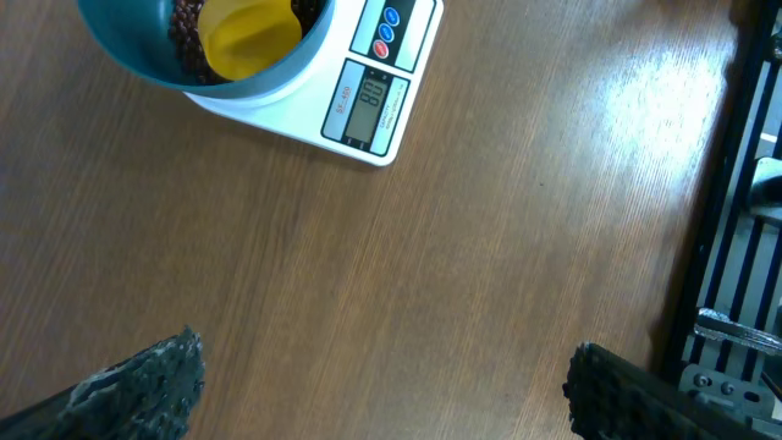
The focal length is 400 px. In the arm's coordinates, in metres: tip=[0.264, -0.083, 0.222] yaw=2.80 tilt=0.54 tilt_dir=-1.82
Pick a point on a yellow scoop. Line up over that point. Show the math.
Yellow scoop: at (248, 28)
Spot straight below the gripper: (405, 284)
Error right in the picture ≈ -0.110 m
Error up in the picture ≈ 0.181 m
Picture right, in the arm's axes = (cos(yaw), sin(yaw)) = (cos(2.80), sin(2.80)) = (-0.942, 0.335)
Picture up, in the arm's axes = (-sin(yaw), cos(yaw)) = (-0.335, -0.942)
Move = error right · picture right + error up · picture up = -0.110 · (-0.942, 0.335) + 0.181 · (-0.335, -0.942) = (0.043, -0.207) m
New position = tip + move = (0.264, -0.083) + (0.043, -0.207) = (0.307, -0.290) m
Length of the move = √(0.043² + (-0.207)²) = 0.211 m
Already lined up (within 0.02 m)? 0.211 ≥ 0.02, so no
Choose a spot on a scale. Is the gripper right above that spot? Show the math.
Scale: at (337, 105)
Spot straight below the gripper: (405, 284)
Error right in the picture ≈ -0.055 m
Error up in the picture ≈ 0.144 m
Picture right, in the arm's axes = (cos(yaw), sin(yaw)) = (cos(2.80), sin(2.80)) = (-0.942, 0.335)
Picture up, in the arm's axes = (-sin(yaw), cos(yaw)) = (-0.335, -0.942)
Move = error right · picture right + error up · picture up = -0.055 · (-0.942, 0.335) + 0.144 · (-0.335, -0.942) = (0.004, -0.154) m
New position = tip + move = (0.264, -0.083) + (0.004, -0.154) = (0.268, -0.237) m
Length of the move = √(0.004² + (-0.154)²) = 0.154 m
Lined up (within 0.02 m)? 0.154 ≥ 0.02, so no
